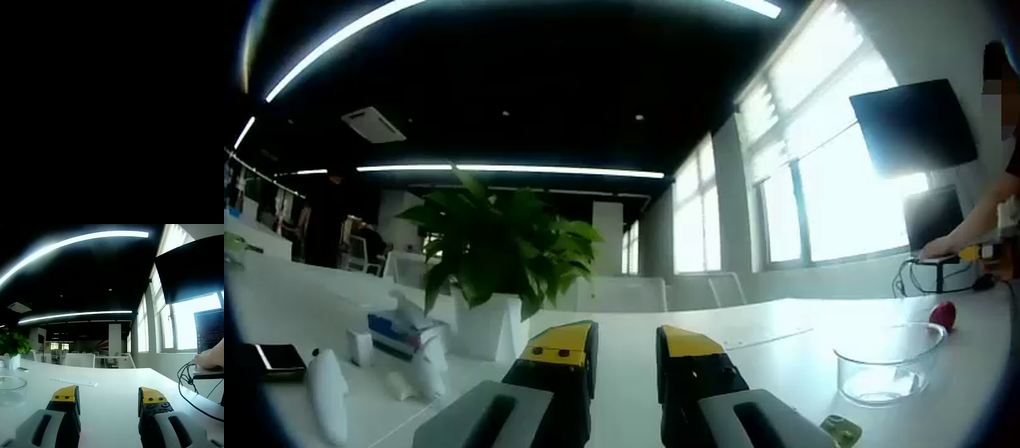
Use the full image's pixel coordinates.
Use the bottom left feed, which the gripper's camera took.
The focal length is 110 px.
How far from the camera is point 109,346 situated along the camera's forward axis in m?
5.31

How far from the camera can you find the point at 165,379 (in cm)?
56.1

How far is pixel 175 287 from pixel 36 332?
6510 millimetres

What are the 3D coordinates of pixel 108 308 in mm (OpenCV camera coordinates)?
(-154, -1082, 4001)

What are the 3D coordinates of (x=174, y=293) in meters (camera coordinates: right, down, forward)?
(0.322, -0.222, 0.448)

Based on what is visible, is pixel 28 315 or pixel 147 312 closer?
pixel 147 312

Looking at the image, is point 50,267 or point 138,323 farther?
point 138,323

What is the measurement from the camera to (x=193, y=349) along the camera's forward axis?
90.9cm

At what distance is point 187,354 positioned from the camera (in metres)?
0.99

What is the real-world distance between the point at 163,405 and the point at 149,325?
104.82 inches

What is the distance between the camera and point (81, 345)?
5270mm

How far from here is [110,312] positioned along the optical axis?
4179 mm

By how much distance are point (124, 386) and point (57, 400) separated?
490 mm

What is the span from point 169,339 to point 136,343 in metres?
2.93

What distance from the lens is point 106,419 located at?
212mm

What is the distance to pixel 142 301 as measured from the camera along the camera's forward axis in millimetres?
3325

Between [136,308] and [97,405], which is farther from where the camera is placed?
[136,308]

